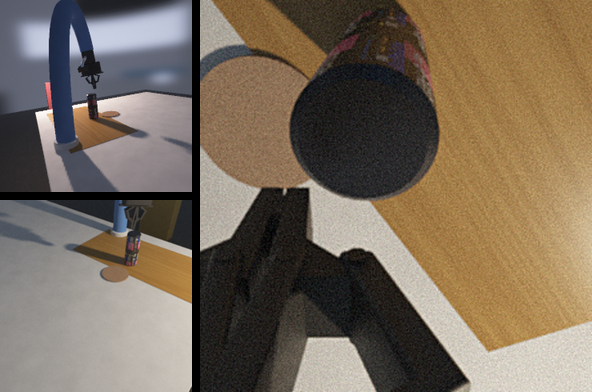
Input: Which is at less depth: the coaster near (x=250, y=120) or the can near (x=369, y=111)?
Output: The nearer one is the can.
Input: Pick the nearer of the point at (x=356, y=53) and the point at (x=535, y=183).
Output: The point at (x=356, y=53) is closest.
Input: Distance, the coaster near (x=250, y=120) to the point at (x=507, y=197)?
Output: approx 0.195 m
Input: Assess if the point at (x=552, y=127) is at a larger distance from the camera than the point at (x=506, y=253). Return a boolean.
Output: False
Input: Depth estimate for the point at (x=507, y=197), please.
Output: That's 0.303 m.
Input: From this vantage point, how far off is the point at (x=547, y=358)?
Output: That's 0.403 m.
